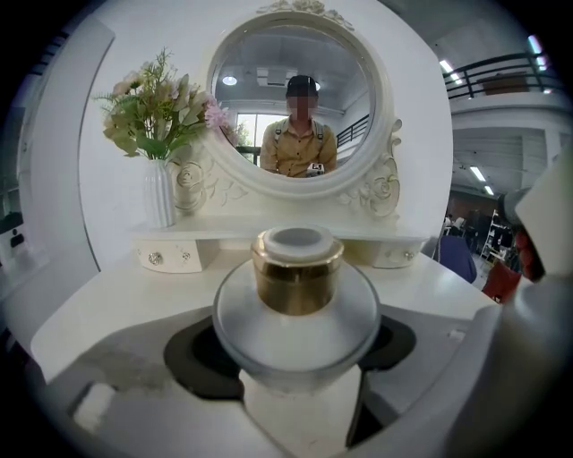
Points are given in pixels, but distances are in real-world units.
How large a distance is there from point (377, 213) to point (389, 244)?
0.413 feet

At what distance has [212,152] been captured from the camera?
25.2 cm

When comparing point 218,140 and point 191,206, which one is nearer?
point 218,140

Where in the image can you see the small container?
[295,275]

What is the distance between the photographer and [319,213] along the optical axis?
342 millimetres

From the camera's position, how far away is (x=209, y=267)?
0.830 feet

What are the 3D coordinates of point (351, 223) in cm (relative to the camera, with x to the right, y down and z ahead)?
(16.2, -2.1, 33.6)

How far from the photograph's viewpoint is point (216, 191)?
0.955 ft

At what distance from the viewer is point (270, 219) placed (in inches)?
12.27

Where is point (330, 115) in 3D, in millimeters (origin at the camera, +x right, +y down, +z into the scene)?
(1163, -3257, 3041)

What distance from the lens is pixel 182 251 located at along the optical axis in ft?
0.68

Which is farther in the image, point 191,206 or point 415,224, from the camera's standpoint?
point 415,224

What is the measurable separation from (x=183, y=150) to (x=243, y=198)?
0.18m

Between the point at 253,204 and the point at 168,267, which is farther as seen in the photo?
the point at 253,204

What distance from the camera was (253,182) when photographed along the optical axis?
291 mm

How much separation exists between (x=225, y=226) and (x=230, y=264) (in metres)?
0.09

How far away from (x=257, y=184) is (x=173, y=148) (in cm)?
19.4

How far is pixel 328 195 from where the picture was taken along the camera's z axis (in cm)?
32.4
